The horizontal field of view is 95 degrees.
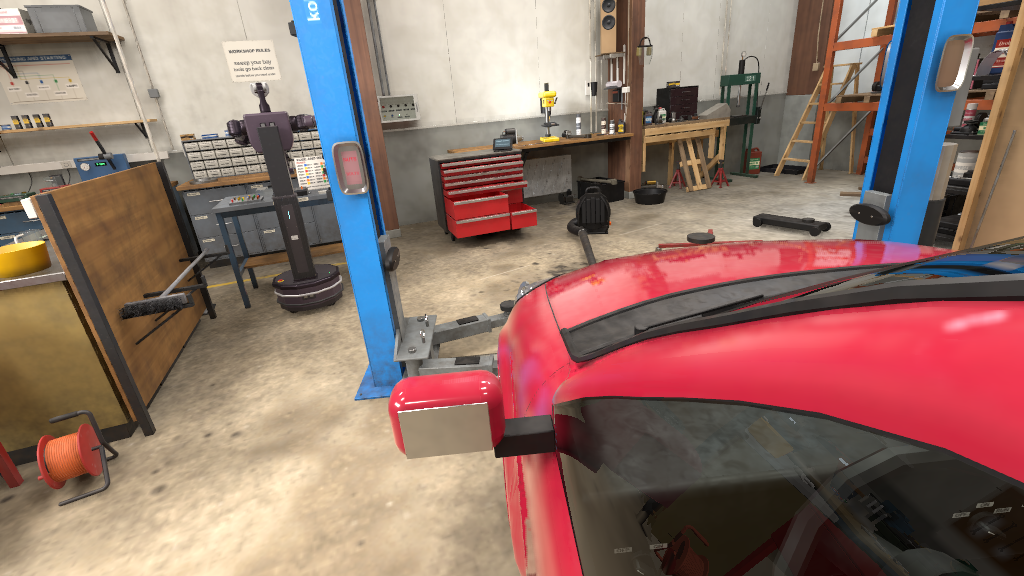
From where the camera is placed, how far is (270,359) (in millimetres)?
3050

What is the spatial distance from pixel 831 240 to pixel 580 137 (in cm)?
492.9

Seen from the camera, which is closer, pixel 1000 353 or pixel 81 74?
pixel 1000 353

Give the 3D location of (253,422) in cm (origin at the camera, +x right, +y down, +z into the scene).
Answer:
(-134.0, 69.7, 242.7)

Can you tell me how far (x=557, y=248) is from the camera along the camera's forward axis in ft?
15.701

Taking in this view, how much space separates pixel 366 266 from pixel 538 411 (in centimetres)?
172.9

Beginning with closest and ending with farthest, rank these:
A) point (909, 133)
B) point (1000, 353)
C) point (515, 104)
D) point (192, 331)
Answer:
point (1000, 353) → point (909, 133) → point (192, 331) → point (515, 104)

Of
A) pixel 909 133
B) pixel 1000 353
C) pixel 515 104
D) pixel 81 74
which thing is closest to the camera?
pixel 1000 353

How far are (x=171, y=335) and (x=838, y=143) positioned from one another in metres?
8.101

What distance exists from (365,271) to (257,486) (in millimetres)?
1059

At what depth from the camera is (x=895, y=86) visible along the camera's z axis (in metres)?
2.379

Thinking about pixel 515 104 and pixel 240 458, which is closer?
pixel 240 458

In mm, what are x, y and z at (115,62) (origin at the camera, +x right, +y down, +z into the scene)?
(-3988, -2268, 4710)

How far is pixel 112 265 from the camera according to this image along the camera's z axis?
7.952 ft

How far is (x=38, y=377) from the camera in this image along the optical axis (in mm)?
2154

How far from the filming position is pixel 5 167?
4.638 metres

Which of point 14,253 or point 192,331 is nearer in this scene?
point 14,253

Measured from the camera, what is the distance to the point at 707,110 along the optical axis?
22.591 feet

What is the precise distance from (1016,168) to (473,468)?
4069mm

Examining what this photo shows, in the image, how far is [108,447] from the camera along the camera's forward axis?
2.156 m

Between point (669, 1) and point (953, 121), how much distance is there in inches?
210.26

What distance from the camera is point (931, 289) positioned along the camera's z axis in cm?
27.7

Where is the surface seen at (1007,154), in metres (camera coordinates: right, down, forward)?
(3.351, -0.903, 3.167)
